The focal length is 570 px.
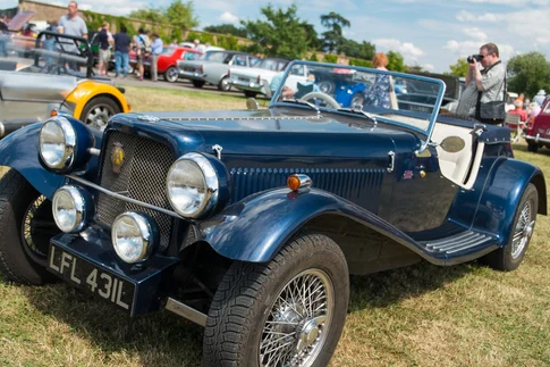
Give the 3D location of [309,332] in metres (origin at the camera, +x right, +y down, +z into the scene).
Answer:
(0.16, 0.69, 2.60)

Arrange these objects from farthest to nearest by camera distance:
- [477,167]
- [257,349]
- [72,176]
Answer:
[477,167] → [72,176] → [257,349]

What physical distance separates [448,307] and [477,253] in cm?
43

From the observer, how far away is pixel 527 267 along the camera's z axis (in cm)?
499

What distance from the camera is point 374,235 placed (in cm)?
309

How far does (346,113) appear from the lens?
391 cm

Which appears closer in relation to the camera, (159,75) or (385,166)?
(385,166)

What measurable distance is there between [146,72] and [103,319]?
1829cm

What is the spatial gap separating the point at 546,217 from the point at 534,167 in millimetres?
2361

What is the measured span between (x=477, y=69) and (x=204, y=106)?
7763mm

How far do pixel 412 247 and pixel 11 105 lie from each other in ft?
18.6

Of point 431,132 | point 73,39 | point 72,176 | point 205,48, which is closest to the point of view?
point 72,176

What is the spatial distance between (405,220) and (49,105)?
5.14m

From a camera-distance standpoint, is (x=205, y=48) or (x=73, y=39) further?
(x=205, y=48)

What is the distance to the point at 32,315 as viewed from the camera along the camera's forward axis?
3.04m

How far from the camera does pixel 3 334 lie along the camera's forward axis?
2813 millimetres

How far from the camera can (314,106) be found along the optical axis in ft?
13.1

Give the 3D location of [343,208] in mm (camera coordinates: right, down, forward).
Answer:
(314, 116, 2626)

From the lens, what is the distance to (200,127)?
2.76m

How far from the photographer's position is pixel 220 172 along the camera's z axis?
2.45m

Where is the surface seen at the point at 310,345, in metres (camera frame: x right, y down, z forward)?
(0.17, 0.78, 2.71)

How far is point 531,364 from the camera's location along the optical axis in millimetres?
3265

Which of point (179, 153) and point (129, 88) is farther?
point (129, 88)
